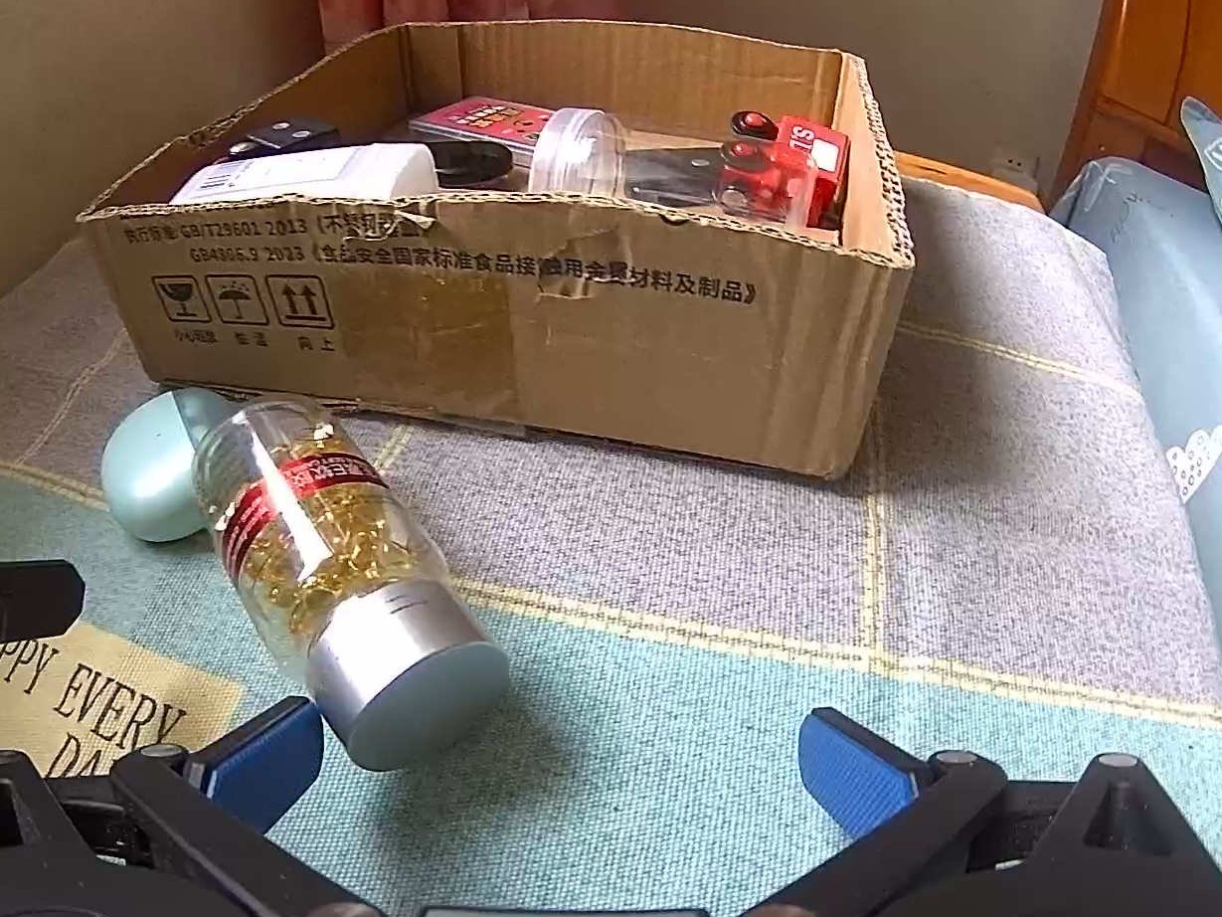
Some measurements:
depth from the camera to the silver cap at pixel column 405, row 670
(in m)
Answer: approx. 0.132m
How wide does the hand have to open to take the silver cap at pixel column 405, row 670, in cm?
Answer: approx. 3.5cm
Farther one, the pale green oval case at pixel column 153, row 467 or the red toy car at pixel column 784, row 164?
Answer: the red toy car
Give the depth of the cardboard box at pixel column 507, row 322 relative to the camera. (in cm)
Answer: approx. 18.9cm
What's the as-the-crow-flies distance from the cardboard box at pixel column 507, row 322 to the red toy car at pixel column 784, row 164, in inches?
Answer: approx. 6.0in
